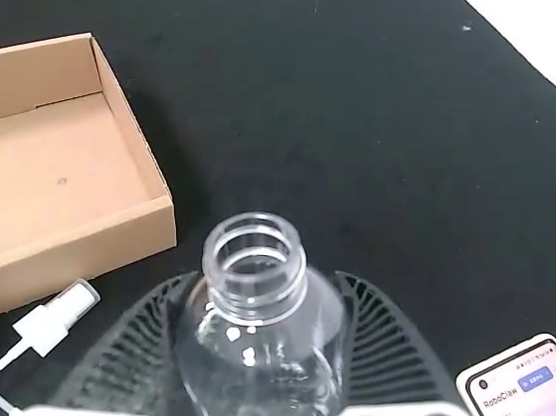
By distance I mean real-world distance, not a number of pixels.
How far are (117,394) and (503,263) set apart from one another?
10.96 inches

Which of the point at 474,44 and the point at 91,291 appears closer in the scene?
the point at 91,291

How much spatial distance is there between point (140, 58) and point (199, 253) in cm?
16.8

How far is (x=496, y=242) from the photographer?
30.5 cm

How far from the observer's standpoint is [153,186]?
0.839ft

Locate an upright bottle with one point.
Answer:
(255, 261)

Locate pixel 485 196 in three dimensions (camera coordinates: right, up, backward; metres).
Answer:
(0.147, 0.008, -0.322)

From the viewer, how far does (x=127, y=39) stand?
352mm

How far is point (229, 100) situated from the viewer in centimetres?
33.6

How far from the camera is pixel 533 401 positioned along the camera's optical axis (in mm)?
256

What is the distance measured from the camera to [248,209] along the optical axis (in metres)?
0.296

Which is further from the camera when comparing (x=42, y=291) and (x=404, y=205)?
(x=404, y=205)

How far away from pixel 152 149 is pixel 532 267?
26.6 cm

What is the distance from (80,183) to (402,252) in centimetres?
21.1

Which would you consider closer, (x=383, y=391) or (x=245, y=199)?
(x=383, y=391)

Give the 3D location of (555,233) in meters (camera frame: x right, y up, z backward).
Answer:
(0.191, -0.018, -0.315)

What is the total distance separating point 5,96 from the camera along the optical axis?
0.291 meters

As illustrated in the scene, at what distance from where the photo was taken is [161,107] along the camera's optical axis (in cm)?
32.6
